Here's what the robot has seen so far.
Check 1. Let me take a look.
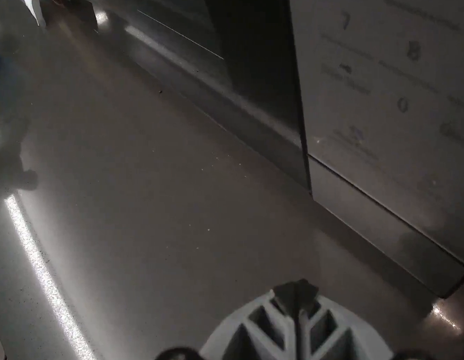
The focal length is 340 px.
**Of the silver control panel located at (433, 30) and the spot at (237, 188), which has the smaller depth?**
silver control panel located at (433, 30)

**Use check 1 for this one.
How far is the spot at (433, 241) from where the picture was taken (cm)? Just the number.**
11.5

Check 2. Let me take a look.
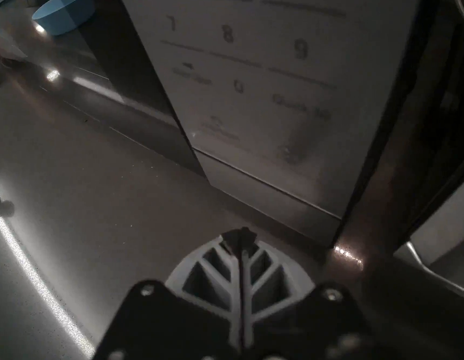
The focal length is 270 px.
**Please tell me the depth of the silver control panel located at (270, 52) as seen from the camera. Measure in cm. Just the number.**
6.1

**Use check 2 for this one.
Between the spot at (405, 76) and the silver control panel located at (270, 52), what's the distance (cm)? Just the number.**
3.1

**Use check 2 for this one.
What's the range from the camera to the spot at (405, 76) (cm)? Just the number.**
4.7

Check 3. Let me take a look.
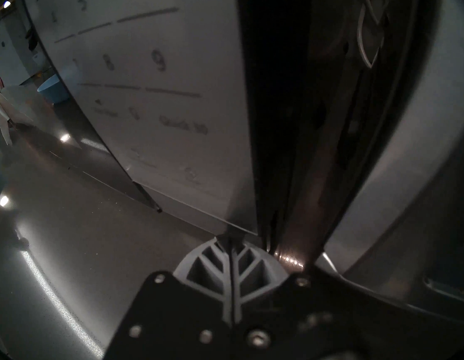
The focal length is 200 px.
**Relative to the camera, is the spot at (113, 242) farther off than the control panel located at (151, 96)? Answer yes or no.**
yes

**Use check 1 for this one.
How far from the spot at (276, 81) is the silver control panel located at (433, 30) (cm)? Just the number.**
7.7

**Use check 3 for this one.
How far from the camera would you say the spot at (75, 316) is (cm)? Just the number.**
12.4

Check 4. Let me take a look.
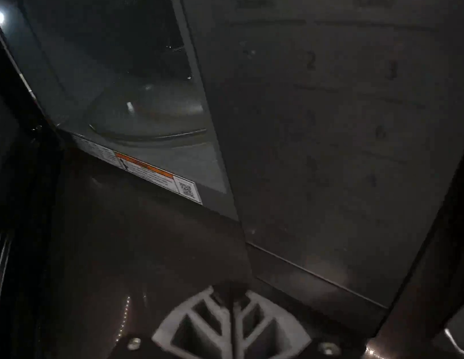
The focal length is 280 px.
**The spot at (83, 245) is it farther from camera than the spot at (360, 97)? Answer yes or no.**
yes

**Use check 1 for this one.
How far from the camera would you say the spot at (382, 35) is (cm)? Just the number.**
7.8

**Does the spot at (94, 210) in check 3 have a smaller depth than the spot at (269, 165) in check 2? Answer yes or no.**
no

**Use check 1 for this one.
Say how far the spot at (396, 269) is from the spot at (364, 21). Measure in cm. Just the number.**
13.2

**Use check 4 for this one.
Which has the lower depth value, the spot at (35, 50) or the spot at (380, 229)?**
spot at (380, 229)

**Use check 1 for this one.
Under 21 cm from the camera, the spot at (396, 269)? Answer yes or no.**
yes

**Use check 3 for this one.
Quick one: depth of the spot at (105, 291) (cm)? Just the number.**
13.5

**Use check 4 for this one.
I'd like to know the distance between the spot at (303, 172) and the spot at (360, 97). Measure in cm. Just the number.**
3.5

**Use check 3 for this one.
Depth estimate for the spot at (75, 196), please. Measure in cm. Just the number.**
20.0

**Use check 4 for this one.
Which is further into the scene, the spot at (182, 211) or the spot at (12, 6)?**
spot at (12, 6)

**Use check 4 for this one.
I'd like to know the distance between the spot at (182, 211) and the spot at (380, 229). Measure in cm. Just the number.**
20.7

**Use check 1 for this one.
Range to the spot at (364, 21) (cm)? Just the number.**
7.9

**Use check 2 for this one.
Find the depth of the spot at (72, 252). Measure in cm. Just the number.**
18.9

